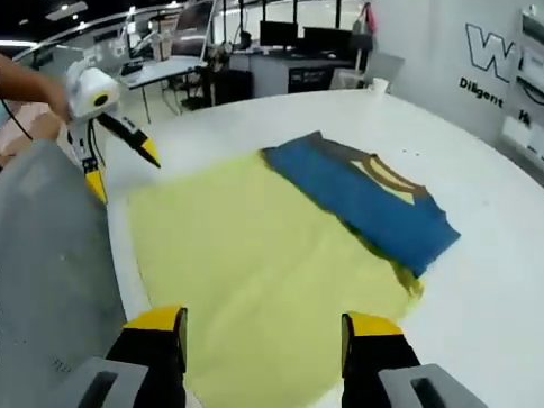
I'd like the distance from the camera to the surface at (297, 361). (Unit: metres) I'd say 0.170 metres.
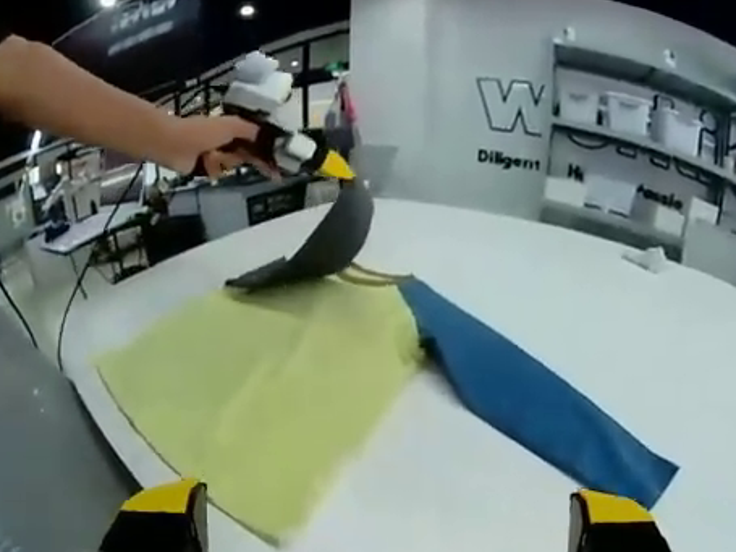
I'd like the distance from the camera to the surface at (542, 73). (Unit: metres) I'd say 2.099 metres.
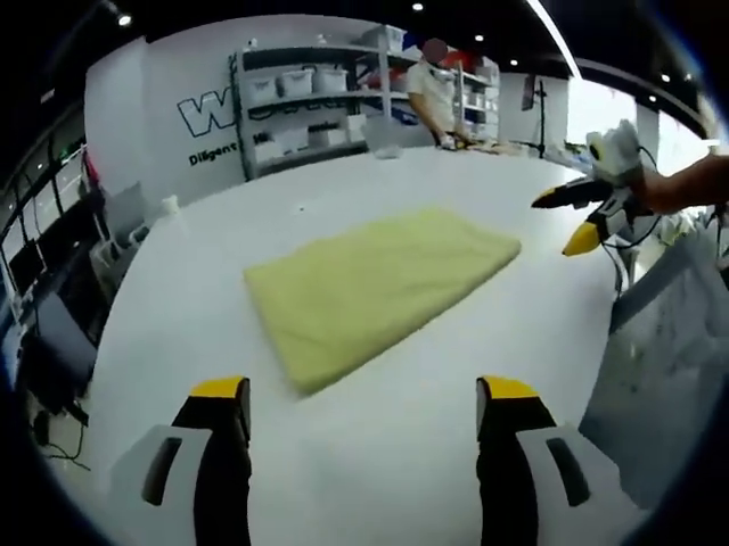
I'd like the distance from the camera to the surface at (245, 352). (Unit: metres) I'd say 0.208 metres.
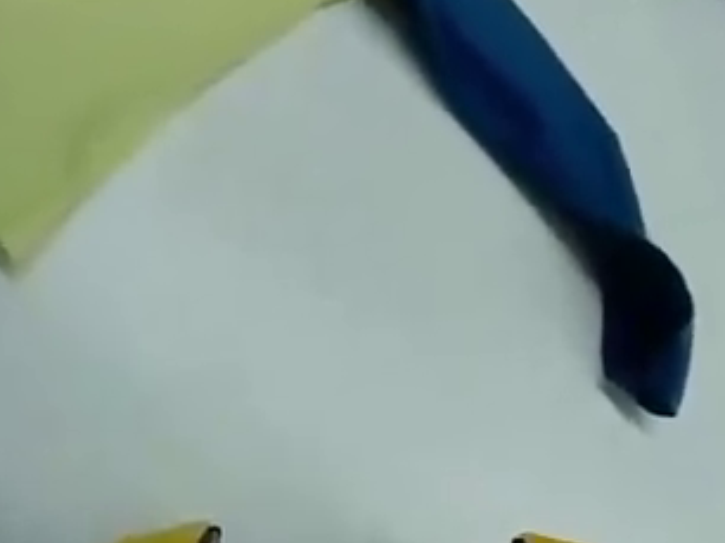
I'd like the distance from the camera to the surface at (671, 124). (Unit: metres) I'd say 0.299 metres.
